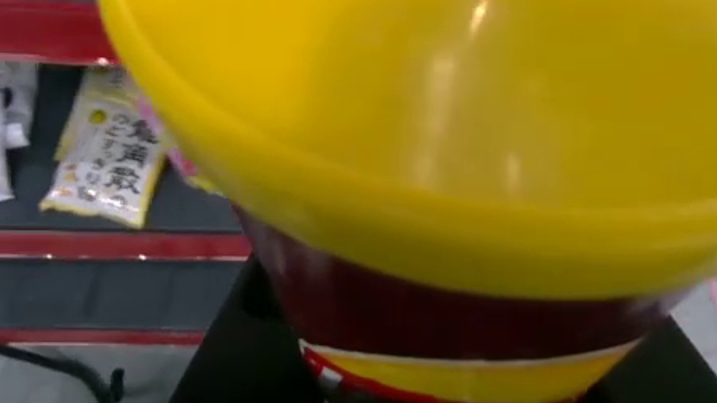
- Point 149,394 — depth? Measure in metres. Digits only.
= 1.045
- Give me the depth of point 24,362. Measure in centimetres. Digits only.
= 103.5
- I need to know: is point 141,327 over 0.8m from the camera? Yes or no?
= Yes.
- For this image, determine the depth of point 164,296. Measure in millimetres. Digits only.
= 1050
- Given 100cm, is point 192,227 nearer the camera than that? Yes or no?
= Yes.
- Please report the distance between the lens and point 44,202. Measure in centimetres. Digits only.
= 68.4
